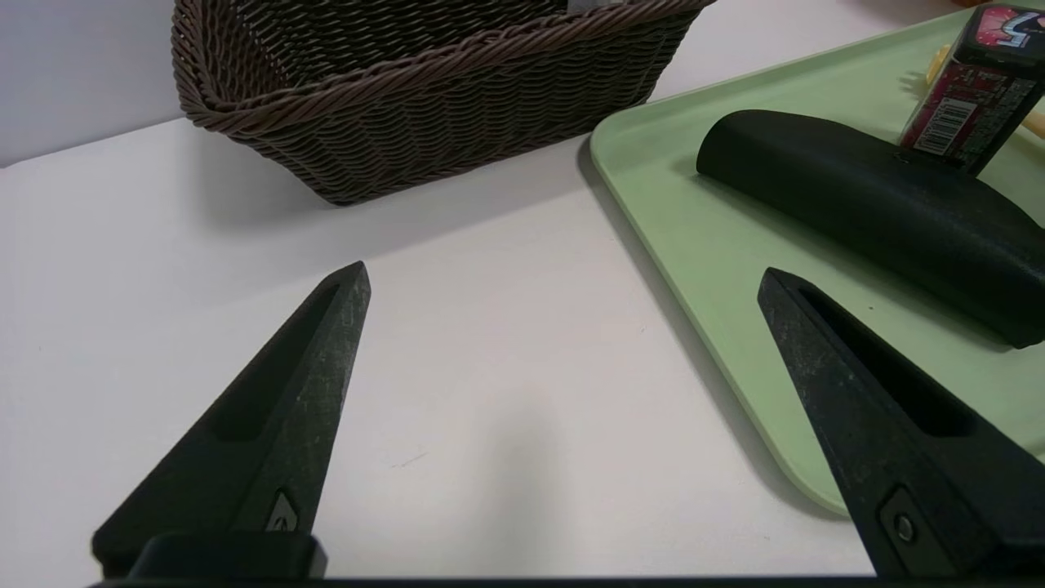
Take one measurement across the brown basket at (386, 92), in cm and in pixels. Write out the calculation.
True size ≈ 26.7 cm
Edge pixels: (180, 102), (641, 102)
Apparent size = 641 - 180 = 461 px
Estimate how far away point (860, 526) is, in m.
0.086
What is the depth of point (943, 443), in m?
0.071
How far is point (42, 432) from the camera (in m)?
0.270
